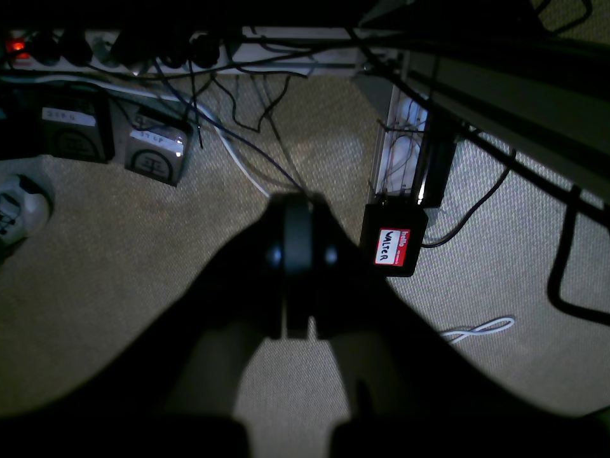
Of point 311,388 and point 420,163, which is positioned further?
point 311,388

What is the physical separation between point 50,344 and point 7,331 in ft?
0.318

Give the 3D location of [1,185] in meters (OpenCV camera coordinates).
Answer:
(-0.522, -0.075, 0.574)

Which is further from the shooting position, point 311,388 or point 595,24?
point 311,388

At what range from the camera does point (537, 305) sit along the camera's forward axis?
0.737m

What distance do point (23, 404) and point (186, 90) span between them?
38.45 inches

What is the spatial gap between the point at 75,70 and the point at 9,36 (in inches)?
2.91

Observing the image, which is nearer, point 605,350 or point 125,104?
point 125,104

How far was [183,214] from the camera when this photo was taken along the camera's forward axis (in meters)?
0.609

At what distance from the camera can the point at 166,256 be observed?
2.139ft

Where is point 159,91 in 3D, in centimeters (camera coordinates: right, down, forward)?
(-21.9, -20.5, 51.2)

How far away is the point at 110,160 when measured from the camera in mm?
551

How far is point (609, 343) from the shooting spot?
78.6 cm

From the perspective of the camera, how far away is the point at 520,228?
648 millimetres

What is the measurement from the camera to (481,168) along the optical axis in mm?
594

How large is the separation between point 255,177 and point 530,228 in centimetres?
51.0

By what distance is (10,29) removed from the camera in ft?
1.291

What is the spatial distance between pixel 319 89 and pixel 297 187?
16.1cm

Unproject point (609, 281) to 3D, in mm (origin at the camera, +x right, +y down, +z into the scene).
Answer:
(608, 105, 700)

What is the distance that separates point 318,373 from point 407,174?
0.512m

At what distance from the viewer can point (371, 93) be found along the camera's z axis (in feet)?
1.648
